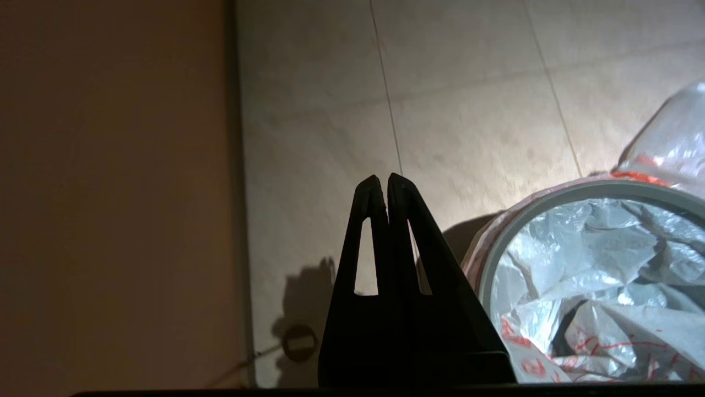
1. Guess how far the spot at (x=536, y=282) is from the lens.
15.6 inches or so.
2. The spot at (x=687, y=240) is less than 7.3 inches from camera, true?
no
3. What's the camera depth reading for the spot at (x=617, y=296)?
16.0 inches or so.
